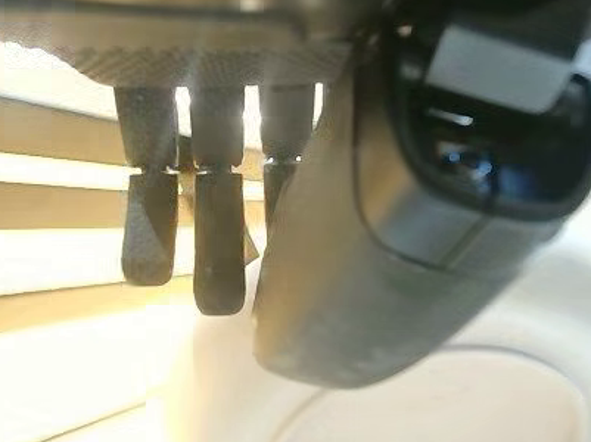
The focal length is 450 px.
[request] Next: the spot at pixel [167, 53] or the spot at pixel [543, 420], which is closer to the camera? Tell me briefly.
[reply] The spot at pixel [167, 53], it seems.
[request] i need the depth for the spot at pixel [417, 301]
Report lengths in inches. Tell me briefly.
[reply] Approximately 2.7 inches.
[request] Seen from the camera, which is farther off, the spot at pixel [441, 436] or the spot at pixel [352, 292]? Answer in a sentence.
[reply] It would be the spot at pixel [441, 436].
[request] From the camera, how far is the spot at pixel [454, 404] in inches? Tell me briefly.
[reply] About 6.5 inches from the camera.
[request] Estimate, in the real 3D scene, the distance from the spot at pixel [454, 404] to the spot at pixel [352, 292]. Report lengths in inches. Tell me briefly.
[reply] ~4.6 inches
